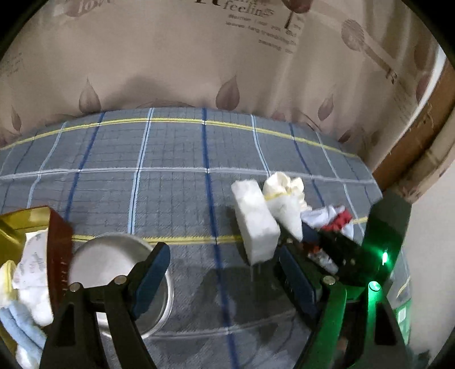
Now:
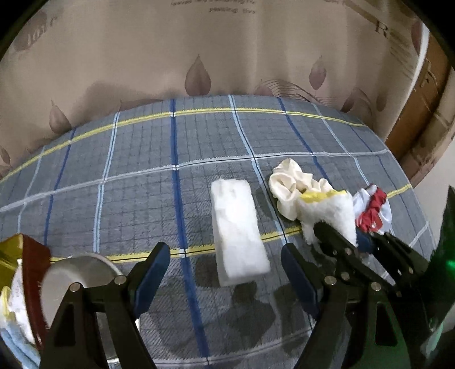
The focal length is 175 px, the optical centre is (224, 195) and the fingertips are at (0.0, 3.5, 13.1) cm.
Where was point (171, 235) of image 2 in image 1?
[205, 225]
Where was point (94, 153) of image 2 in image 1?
[126, 141]
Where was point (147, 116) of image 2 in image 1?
[180, 118]
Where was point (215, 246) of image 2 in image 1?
[241, 236]
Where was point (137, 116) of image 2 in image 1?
[171, 116]
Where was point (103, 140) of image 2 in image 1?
[136, 131]
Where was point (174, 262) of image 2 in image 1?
[207, 247]
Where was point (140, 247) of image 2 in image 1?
[177, 232]
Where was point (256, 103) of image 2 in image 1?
[272, 126]
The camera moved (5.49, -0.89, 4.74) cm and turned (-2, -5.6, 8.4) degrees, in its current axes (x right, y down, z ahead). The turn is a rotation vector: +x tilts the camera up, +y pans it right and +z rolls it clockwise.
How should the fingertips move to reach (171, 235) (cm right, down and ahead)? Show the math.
In image 1: (205, 225)
Lens distortion: small
Without the rotation = (205, 225) rotated by (2, 5.6, -8.4) degrees = (226, 220)
Parallax in x = 226 - 171 = 55 px
Pixels from centre = 226 - 224 = 2 px
Depth = (focal length × move right - pixels from centre × move ahead) / parallax = (175 × 5.49 - 2 × 4.74) / 55 = (960.75 - 9.48) / 55 = 951.27 / 55 = 17.3 cm
Right of the camera ≈ -5.6 cm
Down from the camera ≈ 4.2 cm
Offset = (right, down, depth) - fingertips = (-5.6, 4.2, 17.3) - (0.0, 3.5, 13.1) = (-5.6, 0.7, 4.2) cm
Would closing now pinch that exact spot? no
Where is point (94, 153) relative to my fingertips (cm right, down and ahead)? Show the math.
In image 1: (126, 141)
Lens distortion: too large to triangulate
Depth by eye ≈ 21.4 cm
Right of the camera ≈ -20.6 cm
Down from the camera ≈ -6.7 cm
Offset = (right, down, depth) - fingertips = (-20.6, -6.7, 21.4) - (0.0, 3.5, 13.1) = (-20.6, -10.2, 8.3) cm
Would closing now pinch that exact spot? no
